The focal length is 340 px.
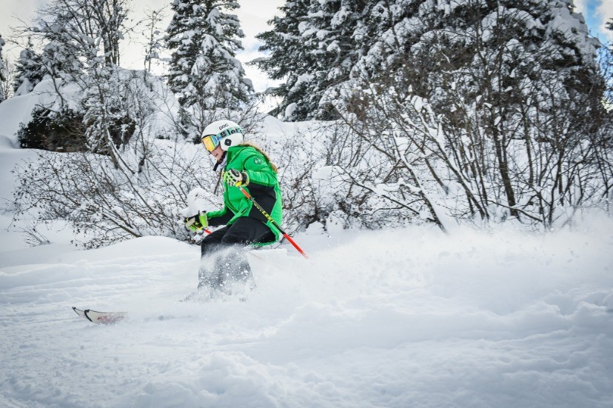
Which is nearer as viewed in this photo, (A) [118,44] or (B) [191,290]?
(B) [191,290]

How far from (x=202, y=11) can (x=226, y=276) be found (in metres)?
18.7

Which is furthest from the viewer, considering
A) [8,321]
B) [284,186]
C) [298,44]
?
[298,44]

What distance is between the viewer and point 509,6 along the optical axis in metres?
6.65

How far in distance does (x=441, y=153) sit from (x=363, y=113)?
1.80 meters

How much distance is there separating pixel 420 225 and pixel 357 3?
15335 millimetres

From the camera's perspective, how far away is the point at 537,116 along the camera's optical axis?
487cm

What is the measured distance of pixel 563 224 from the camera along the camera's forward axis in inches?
189

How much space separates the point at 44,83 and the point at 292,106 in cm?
1247

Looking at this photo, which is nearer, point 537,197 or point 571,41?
point 537,197

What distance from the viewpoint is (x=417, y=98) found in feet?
15.6

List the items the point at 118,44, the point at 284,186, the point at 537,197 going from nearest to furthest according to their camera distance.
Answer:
the point at 537,197 < the point at 284,186 < the point at 118,44

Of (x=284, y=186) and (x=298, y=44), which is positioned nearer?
(x=284, y=186)

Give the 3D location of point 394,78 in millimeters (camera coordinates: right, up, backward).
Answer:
(1494, 2144, -5805)

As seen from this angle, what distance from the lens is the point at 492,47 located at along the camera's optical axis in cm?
551

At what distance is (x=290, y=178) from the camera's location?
774 centimetres

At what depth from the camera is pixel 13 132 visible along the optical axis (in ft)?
55.7

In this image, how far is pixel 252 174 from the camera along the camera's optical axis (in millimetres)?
3385

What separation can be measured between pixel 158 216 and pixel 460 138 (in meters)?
5.96

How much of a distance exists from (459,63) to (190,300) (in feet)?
17.3

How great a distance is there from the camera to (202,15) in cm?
1800

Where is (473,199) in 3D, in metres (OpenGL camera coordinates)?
(2.56, 0.07, -5.23)

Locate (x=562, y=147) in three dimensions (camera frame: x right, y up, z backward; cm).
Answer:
(347, 76, -463)
